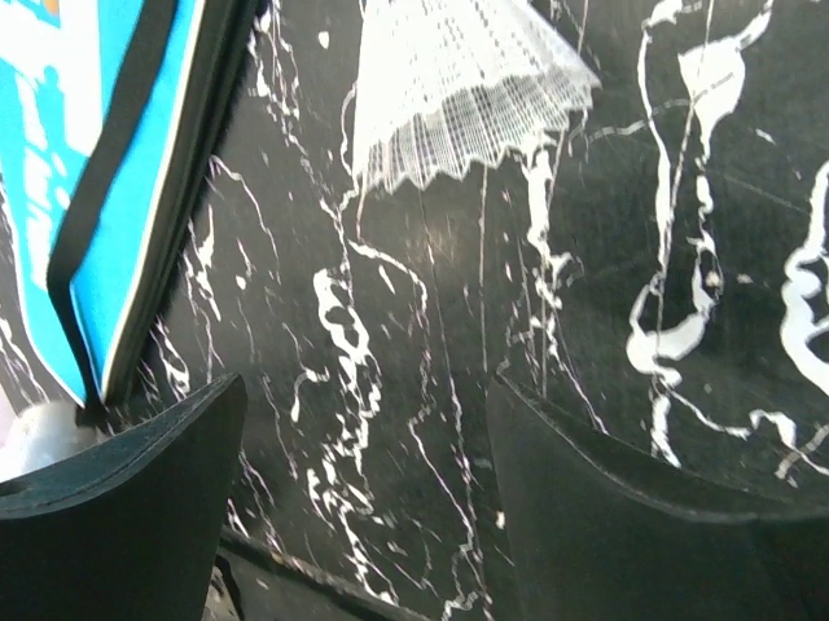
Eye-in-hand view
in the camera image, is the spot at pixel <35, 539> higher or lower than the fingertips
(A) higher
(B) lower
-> (B)
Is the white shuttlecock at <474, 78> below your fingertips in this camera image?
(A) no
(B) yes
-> (A)
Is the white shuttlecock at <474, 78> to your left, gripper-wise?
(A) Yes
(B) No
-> (B)
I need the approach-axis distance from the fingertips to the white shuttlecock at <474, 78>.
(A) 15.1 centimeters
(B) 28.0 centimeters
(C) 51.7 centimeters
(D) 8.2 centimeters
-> (D)
